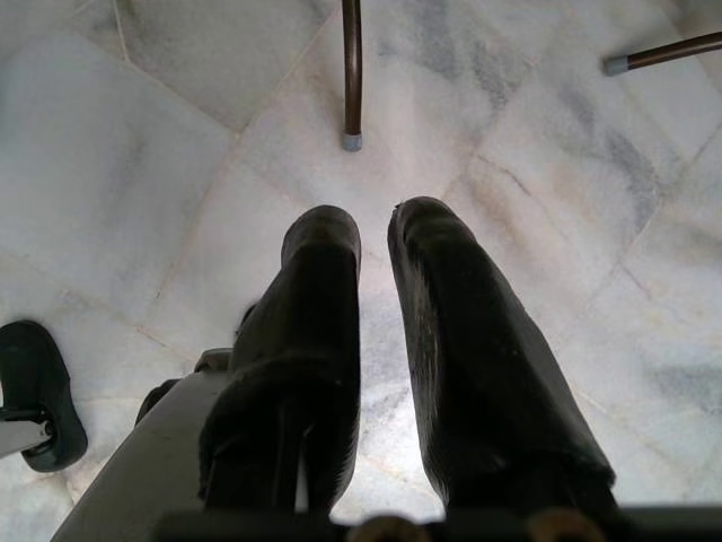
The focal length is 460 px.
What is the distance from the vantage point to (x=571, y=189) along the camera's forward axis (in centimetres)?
69.6

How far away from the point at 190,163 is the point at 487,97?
0.435 m

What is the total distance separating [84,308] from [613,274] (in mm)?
765

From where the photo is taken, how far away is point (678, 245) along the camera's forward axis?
730 millimetres

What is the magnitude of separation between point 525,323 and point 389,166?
58.0 cm

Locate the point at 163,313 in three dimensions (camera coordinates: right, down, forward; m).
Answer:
(-0.262, 0.062, 0.605)

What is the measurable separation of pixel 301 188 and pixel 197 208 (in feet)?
0.462

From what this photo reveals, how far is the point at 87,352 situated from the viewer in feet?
1.947

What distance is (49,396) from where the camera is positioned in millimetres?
571

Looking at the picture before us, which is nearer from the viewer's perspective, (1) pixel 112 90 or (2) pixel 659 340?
(1) pixel 112 90

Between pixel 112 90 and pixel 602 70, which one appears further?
pixel 602 70

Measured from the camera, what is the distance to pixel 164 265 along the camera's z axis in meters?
0.605

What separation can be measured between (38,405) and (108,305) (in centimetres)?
14.3

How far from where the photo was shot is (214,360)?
0.344 meters

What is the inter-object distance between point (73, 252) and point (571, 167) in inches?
28.03

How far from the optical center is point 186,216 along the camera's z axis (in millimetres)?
609

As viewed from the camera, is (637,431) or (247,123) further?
(637,431)

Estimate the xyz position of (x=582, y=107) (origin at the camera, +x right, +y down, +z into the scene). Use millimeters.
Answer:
(338, -242, 696)

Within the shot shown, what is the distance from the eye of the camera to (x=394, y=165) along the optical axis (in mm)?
651

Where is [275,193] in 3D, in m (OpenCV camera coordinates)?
(-0.116, -0.099, 0.624)

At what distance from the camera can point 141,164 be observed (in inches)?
23.78
